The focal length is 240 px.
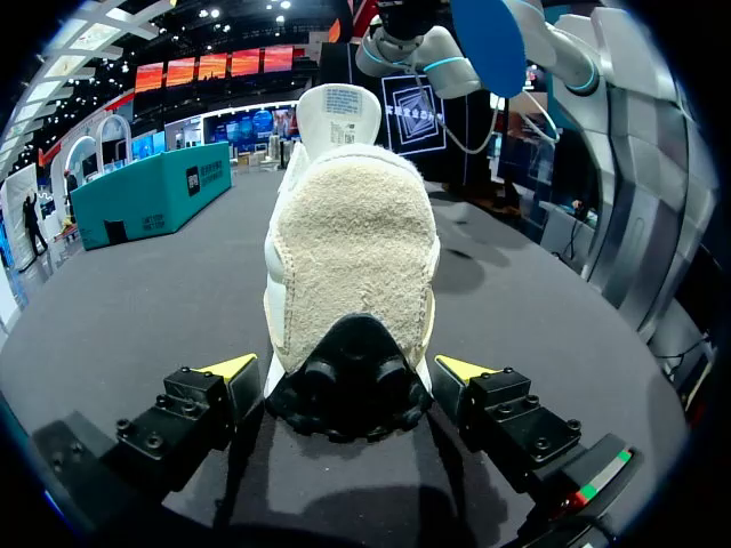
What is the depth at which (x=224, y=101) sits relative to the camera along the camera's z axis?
15.180ft

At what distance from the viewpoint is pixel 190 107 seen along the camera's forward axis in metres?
4.383

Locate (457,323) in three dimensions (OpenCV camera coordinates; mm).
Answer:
(78, 39, 176)

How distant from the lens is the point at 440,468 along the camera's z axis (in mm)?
85

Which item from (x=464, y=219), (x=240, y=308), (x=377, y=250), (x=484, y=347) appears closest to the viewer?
(x=377, y=250)

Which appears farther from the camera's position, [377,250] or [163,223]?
[163,223]

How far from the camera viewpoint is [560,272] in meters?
0.252

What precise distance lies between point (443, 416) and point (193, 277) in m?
0.256

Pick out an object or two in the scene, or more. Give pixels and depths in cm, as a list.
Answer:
- tongue [338, 112]: 16.0 cm

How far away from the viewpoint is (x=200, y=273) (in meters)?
0.222

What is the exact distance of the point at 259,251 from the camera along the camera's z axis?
0.878 feet

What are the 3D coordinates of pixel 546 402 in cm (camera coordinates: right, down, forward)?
(12.5, 8.5, 10.6)

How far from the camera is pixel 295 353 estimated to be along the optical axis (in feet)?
0.316

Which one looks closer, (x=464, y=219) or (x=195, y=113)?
(x=464, y=219)

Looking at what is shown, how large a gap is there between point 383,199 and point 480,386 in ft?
0.243

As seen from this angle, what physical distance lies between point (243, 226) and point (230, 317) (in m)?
0.208

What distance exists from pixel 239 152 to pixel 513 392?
7.051m

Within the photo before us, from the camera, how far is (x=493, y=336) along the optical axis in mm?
163
